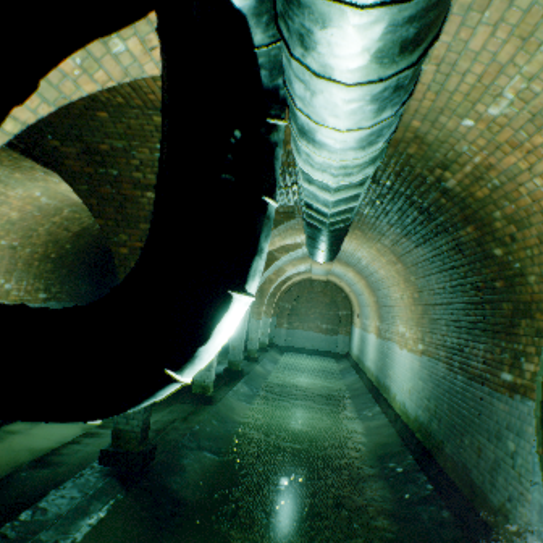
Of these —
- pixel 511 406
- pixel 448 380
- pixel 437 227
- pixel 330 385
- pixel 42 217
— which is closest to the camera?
pixel 511 406

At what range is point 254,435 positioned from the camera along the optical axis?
1100cm

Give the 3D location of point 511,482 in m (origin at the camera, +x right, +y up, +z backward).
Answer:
(2.64, -2.35, -5.58)

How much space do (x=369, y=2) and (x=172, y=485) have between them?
6905 mm

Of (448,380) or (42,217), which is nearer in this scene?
(448,380)

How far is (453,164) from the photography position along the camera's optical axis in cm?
531

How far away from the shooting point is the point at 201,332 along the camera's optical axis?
247cm

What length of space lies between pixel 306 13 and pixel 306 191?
256 cm

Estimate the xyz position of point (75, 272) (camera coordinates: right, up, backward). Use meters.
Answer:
(-5.79, -0.10, -15.10)

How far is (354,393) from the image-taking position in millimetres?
17963

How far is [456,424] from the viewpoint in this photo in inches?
309

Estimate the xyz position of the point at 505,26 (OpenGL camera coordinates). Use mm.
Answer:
(1324, 1370, -3155)

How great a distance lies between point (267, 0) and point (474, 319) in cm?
623

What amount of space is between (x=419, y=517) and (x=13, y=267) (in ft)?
33.5

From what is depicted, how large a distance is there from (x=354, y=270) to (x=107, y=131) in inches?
533

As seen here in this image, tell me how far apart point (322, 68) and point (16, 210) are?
10.5 metres

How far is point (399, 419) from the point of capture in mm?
11964

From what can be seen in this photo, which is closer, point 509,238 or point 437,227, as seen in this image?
point 509,238

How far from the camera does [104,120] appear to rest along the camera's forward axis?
5745mm

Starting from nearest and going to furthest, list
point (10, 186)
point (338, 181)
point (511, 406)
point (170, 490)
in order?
point (338, 181)
point (511, 406)
point (170, 490)
point (10, 186)

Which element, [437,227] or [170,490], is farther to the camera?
[437,227]

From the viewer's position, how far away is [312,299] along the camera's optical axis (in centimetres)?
3204

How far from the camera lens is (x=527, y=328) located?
221 inches
